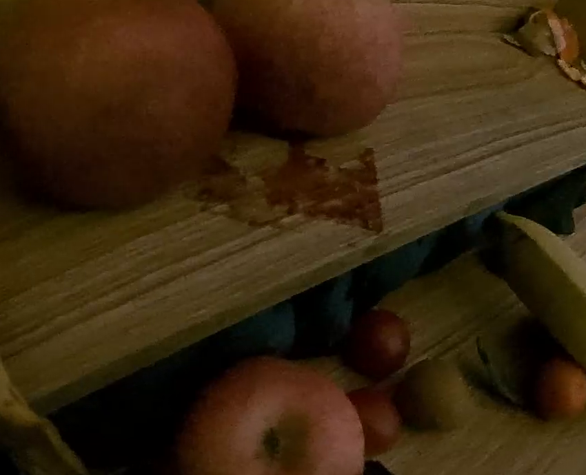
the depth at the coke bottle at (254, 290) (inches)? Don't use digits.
Not in view
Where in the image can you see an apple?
(266, 465)
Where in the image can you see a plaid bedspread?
Not found
